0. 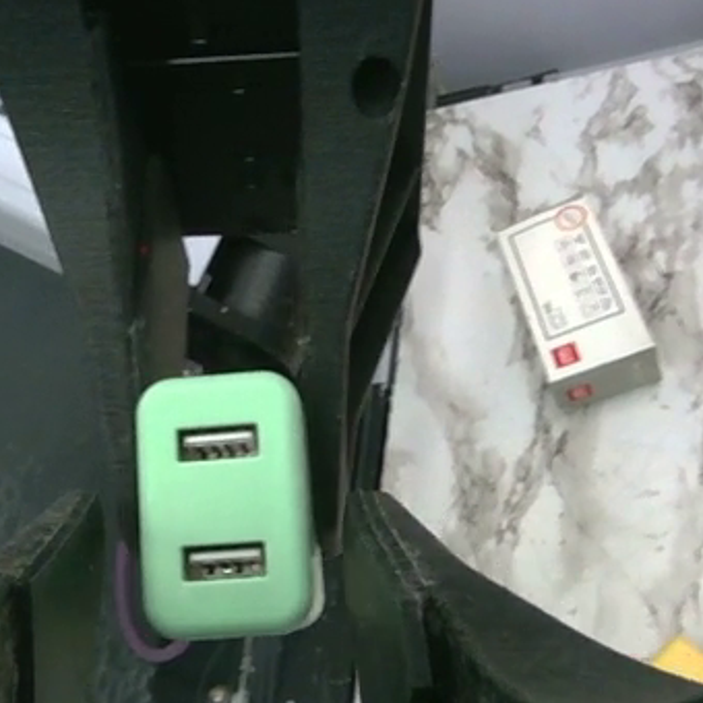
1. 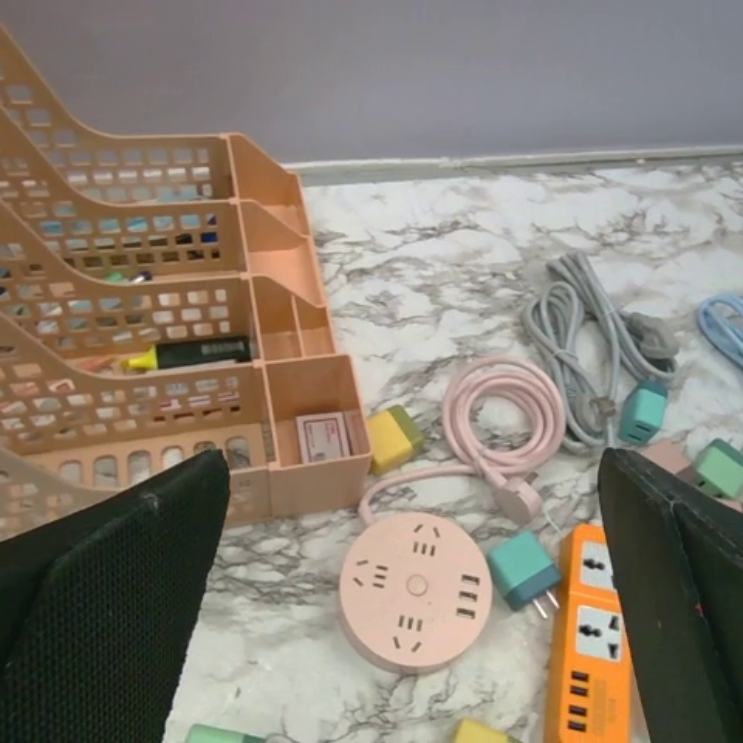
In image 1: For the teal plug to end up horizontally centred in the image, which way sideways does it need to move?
Left.

